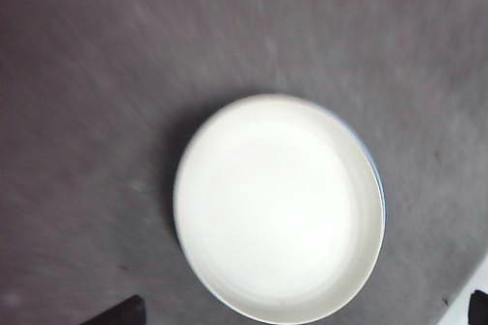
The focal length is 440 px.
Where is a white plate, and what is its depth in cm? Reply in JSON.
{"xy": [279, 208], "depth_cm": 41.3}
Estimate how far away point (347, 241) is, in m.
0.431
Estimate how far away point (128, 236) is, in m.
0.369
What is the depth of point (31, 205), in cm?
34.4
